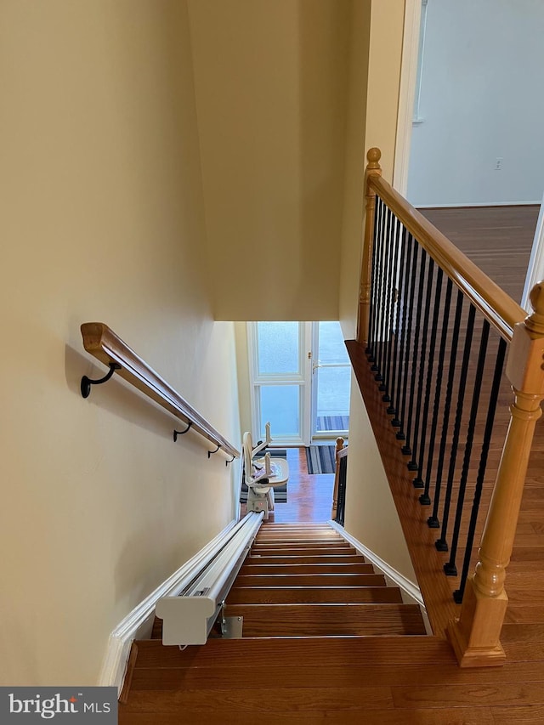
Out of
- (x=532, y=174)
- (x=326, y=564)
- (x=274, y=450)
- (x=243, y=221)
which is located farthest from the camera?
(x=274, y=450)

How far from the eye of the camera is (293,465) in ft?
23.9

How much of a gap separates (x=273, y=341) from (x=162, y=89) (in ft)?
15.7

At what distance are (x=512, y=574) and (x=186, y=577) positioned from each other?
1.29 m

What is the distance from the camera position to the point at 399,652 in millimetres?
1427

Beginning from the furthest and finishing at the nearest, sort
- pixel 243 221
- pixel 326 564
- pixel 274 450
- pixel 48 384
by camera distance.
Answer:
pixel 274 450, pixel 243 221, pixel 326 564, pixel 48 384

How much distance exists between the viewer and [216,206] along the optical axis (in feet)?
12.3

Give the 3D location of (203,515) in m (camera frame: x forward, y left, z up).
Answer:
(3.40, 0.47, -1.04)

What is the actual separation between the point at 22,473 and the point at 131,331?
2.97ft

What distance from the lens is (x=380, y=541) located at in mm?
2578

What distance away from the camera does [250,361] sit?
279 inches

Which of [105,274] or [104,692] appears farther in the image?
[105,274]

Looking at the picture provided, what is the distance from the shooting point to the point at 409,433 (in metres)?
2.18

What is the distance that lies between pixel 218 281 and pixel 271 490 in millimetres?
3174

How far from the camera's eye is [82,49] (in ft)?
4.65

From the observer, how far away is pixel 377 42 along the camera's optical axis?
99.7 inches

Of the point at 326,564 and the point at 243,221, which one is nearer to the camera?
the point at 326,564

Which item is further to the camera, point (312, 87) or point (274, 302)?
point (274, 302)

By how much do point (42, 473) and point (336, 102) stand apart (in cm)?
317

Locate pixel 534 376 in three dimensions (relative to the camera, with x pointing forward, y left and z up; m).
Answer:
(1.04, -0.55, -0.03)

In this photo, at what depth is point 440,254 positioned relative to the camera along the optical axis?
1.51 metres

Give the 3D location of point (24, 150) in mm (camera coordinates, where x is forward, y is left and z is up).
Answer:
(1040, 516, 442)

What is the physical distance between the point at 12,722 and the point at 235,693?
0.58 metres
